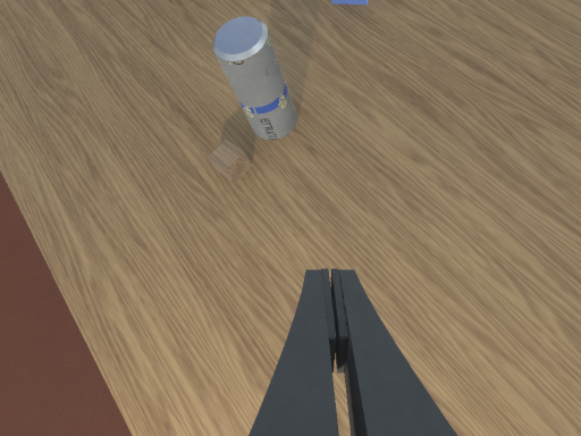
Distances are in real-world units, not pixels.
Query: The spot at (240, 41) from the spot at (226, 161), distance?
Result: 0.13 m
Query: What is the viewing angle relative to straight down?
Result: 28 deg
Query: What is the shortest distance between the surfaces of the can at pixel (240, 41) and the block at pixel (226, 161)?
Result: 0.03 m
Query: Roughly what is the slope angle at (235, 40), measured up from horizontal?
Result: 0 deg
